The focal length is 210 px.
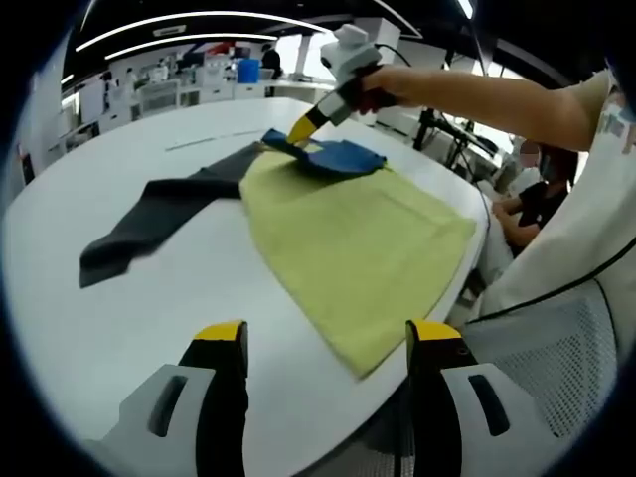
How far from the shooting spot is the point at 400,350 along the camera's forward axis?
6.42 inches

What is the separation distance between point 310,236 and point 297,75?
4.97 metres

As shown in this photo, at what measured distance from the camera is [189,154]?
13.66 inches

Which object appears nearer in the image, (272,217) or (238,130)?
(272,217)

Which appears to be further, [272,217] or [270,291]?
[272,217]

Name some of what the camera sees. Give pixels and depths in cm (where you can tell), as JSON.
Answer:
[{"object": "blue sleeve", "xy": [343, 157], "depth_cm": 42.8}, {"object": "round white table", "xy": [118, 318]}, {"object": "yellow-green shirt", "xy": [359, 235], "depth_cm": 26.4}]

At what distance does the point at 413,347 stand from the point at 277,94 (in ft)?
13.34

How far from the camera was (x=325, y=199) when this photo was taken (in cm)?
30.6

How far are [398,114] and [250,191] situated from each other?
16.710 feet

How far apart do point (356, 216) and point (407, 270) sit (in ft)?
0.34

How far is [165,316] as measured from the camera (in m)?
0.14

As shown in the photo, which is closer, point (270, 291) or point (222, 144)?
point (270, 291)

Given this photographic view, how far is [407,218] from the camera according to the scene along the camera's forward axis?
31.8 cm

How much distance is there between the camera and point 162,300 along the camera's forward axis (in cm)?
14.4

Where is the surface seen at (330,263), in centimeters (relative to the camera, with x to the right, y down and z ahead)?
(0.4, 3.2, 22.1)

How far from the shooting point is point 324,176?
0.35m

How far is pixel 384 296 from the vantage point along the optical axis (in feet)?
0.67

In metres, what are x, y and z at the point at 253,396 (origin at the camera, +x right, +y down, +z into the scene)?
(-0.053, 0.118, 0.113)
